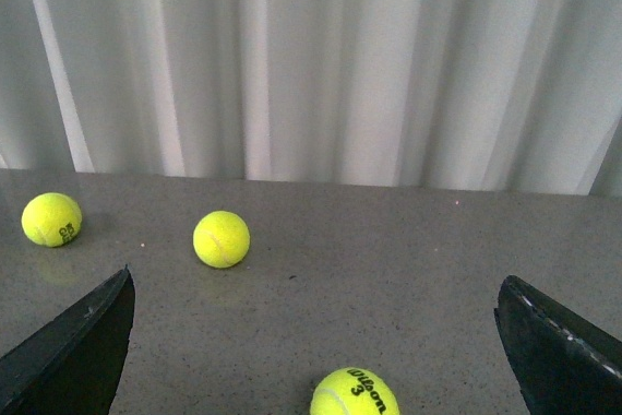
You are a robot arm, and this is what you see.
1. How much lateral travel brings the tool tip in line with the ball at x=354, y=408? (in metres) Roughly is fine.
Probably 0.05 m right.
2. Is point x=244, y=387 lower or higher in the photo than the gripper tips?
Point x=244, y=387 is lower in the photo.
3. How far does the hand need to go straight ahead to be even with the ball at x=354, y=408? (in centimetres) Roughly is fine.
About 11 cm, forward only.
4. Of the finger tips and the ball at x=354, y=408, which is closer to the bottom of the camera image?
The ball at x=354, y=408 is nearer the bottom of the camera image than the finger tips.
